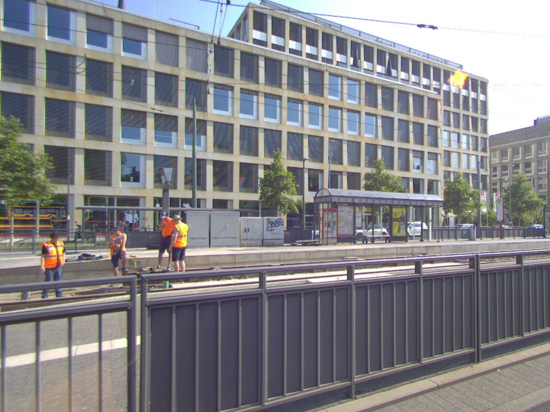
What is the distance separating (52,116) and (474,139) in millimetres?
70576

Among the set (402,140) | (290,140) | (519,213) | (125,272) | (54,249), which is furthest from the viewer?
(519,213)

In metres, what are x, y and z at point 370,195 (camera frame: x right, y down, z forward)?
(5.32, -0.57, 19.32)

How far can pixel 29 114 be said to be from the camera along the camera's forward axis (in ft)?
99.4

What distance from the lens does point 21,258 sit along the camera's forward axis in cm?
1197

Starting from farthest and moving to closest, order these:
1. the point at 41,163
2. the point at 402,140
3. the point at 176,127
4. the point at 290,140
the point at 402,140, the point at 290,140, the point at 176,127, the point at 41,163

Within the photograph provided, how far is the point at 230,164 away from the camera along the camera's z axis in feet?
121

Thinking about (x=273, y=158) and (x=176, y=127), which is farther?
(x=176, y=127)

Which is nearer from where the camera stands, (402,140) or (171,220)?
(171,220)

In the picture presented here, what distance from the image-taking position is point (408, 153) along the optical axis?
1852 inches

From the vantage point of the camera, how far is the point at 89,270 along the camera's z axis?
11463mm

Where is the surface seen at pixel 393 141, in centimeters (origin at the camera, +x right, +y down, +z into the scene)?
(1557, -814, 4586)

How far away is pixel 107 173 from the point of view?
3242 centimetres

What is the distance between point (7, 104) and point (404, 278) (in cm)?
3380

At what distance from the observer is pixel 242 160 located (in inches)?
1473

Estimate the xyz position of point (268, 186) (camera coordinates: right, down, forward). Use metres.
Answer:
(-0.50, -1.57, 29.90)

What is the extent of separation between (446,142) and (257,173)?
150 ft

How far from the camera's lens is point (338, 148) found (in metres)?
42.6

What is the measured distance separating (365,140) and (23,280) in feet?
130

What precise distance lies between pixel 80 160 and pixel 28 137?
3.81m

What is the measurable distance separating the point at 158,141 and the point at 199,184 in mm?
5276

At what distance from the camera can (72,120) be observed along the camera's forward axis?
103 ft

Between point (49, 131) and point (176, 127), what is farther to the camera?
point (176, 127)
